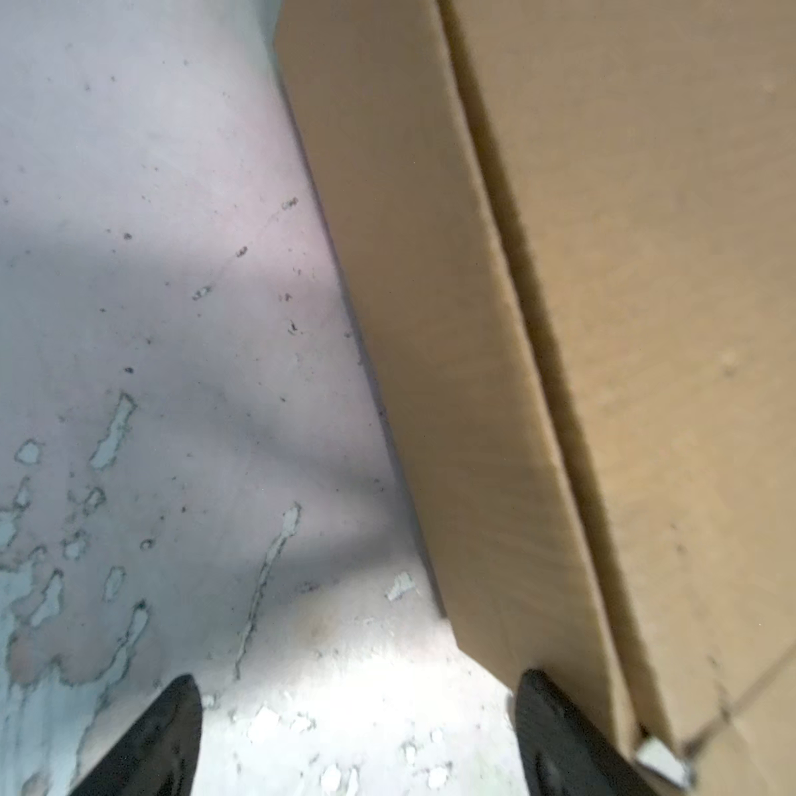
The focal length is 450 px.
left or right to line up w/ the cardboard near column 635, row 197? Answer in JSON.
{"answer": "right"}
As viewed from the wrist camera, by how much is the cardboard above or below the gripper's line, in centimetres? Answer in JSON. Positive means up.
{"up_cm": 8.7}
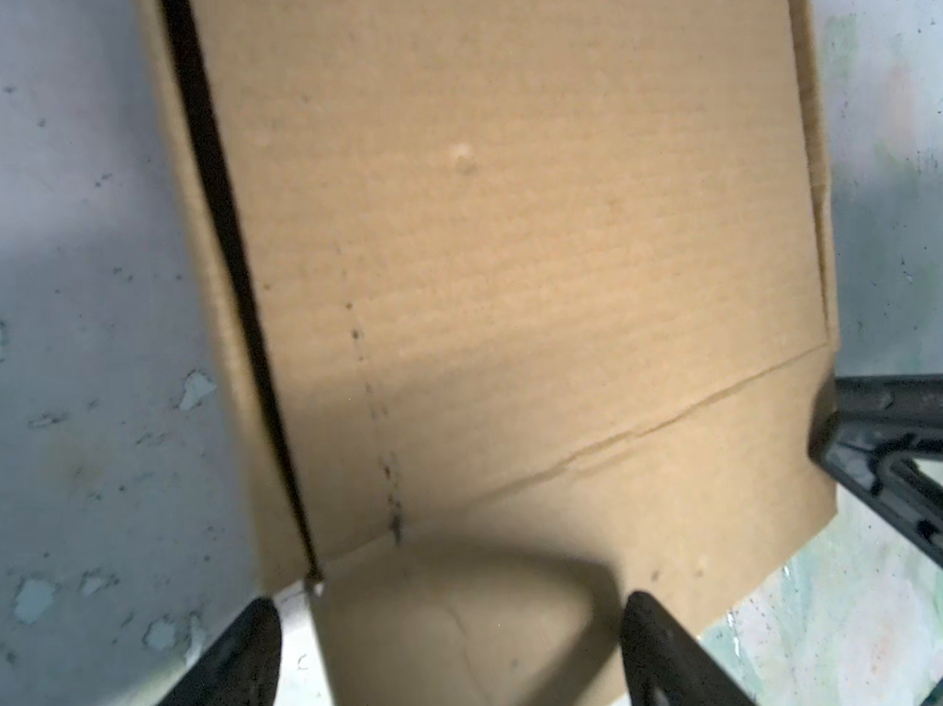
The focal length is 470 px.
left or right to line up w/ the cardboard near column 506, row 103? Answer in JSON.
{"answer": "right"}
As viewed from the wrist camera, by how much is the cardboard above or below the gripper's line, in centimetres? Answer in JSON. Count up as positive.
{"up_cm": 8.5}
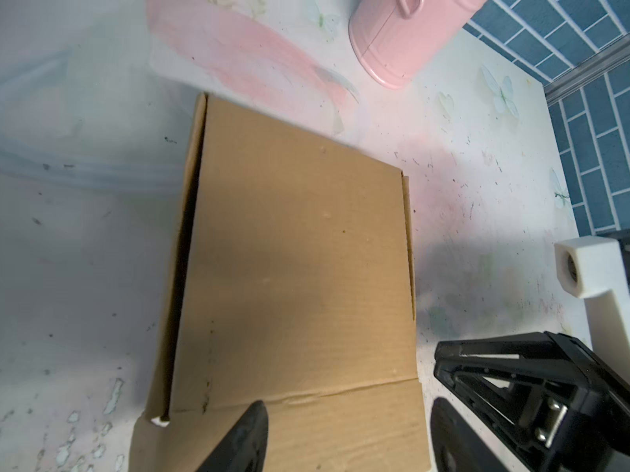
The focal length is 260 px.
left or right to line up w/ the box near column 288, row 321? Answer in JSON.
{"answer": "left"}
